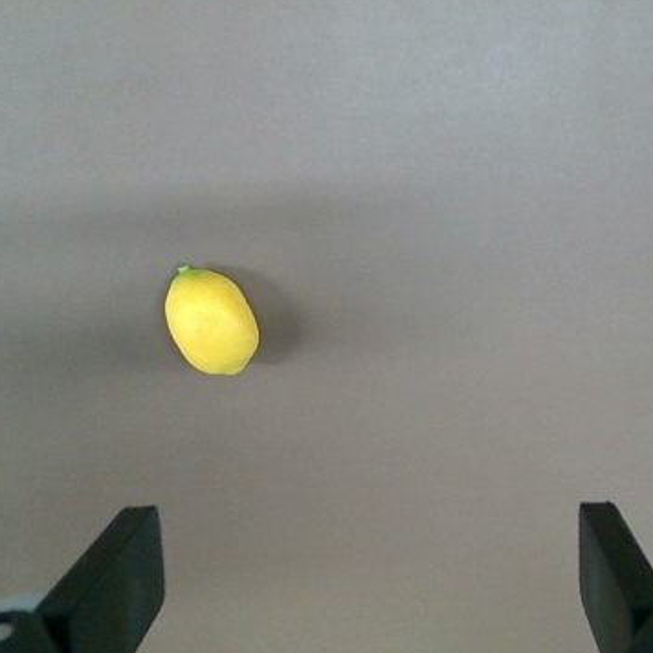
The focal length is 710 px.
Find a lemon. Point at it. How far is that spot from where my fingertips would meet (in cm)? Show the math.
Where the fingertips would meet: pixel (372, 514), depth ≈ 16.4 cm
Lemon: pixel (208, 312), depth ≈ 52.2 cm
Ahead = object depth - fingertip depth = 52.2 - 16.4 = 35.8 cm
Right of the fingertips ≈ -14.4 cm
Down from the fingertips ≈ -1.8 cm
Distance = √(ahead² + right² + down²) = √(35.8² + (-14.4)² + (-1.8)²) = 38.6 cm
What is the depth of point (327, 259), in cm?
58.4
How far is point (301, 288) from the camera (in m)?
0.59
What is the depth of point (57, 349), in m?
0.58
